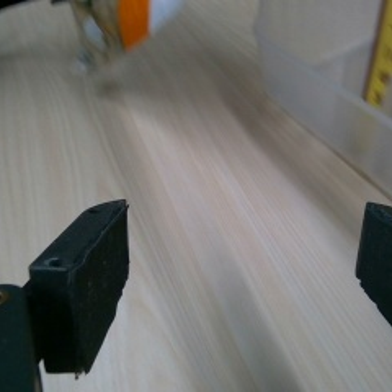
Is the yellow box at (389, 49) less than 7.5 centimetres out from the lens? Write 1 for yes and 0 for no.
0
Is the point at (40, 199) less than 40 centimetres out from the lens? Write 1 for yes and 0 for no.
1
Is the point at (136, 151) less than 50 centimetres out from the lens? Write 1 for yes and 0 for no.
1
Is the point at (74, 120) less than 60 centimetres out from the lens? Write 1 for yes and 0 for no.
1
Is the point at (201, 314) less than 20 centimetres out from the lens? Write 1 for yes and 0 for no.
1
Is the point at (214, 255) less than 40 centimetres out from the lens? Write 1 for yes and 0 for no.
1
